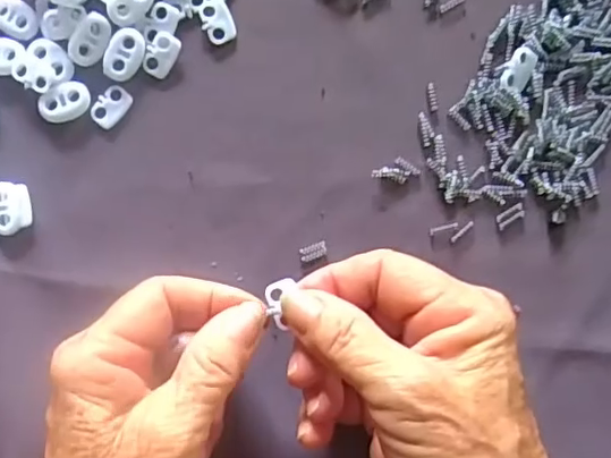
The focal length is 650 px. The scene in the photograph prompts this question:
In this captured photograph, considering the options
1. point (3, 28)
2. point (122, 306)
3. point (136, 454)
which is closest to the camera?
point (136, 454)

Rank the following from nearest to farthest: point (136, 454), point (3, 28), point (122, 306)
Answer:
point (136, 454), point (122, 306), point (3, 28)

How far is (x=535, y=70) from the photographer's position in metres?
0.287

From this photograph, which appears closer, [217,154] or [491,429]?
[491,429]

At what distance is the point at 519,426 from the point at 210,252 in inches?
5.47

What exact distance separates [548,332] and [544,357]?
0.011 meters

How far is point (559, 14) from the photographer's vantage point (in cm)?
28.8

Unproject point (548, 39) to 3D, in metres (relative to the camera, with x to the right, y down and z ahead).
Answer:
(0.100, -0.079, 0.287)

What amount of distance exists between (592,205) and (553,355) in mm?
66

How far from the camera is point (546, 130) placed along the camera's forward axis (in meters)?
0.286

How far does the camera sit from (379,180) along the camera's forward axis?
0.931 ft

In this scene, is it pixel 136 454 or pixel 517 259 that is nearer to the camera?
pixel 136 454

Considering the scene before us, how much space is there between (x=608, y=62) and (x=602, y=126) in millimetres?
26

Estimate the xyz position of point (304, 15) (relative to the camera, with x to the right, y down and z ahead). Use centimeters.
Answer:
(-0.1, -9.2, 28.5)

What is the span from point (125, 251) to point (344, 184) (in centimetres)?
10.0

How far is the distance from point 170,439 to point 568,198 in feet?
0.627

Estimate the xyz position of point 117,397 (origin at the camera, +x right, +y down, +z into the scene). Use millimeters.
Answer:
(-64, 57, 212)

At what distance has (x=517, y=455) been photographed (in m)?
0.207

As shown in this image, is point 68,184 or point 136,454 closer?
point 136,454

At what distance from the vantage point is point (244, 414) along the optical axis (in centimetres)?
28.0

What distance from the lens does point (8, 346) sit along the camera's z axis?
27.2 cm

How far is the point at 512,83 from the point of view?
0.934ft

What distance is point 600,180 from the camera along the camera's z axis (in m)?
0.291
